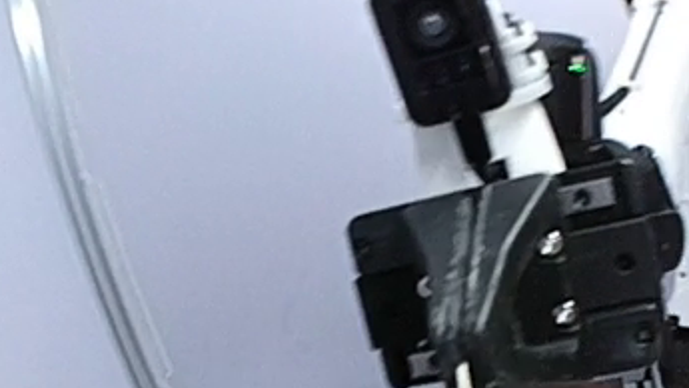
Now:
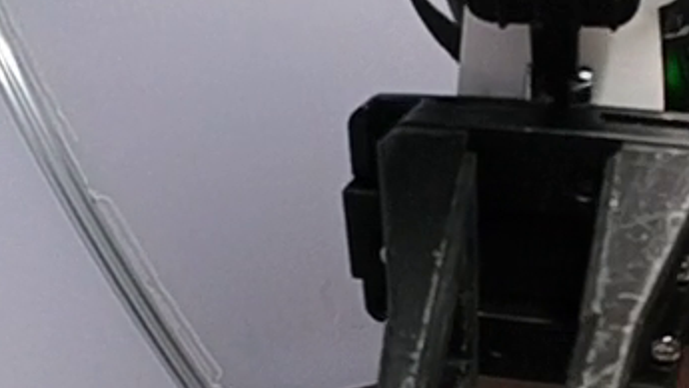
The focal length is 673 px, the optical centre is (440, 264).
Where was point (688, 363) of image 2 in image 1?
out of view
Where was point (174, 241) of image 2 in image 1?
[153, 236]
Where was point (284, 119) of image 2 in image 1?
[281, 142]
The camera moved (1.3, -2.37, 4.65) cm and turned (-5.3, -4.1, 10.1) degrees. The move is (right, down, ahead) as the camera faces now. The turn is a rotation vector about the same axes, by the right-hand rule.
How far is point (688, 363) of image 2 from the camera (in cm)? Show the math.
Same point in image 1: out of view, so can't triangulate
Depth by eye ≈ 61.9 cm
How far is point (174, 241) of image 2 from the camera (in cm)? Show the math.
Same point in image 1: (153, 236)
Lens distortion: too large to triangulate
Depth by eye ≈ 84.9 cm
